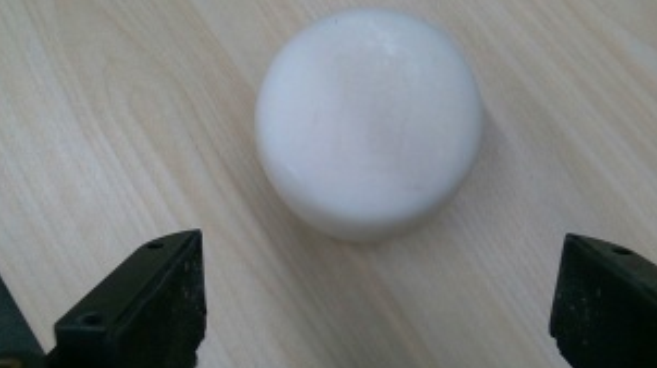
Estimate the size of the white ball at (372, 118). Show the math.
Real span ≈ 6.4 cm
Endpoints: (273, 185), (463, 58)
Span in the image = √((463 − 273)² + (185 − 58)²) = 229 px
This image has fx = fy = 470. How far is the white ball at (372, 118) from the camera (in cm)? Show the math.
Distance from the camera = focal length × real span / span in the image = 470 × 6.4 / 229 = 13.1 cm
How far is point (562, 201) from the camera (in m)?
0.163
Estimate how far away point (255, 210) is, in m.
0.163
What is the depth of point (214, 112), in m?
0.167
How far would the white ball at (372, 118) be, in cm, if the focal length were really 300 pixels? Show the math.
Distance from the camera = focal length × real span / span in the image = 300 × 6.4 / 229 = 8.4 cm
